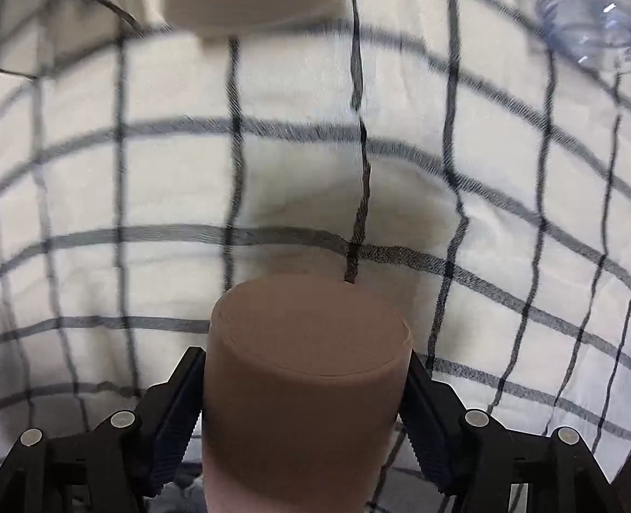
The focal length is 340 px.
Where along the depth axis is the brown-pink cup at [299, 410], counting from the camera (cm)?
7.3 centimeters
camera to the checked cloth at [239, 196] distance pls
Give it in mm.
151 millimeters
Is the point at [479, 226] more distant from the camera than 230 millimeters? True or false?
false
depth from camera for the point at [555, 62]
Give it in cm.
12.3 centimeters
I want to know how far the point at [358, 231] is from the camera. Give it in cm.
15.5 centimeters
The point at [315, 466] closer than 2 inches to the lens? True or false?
false
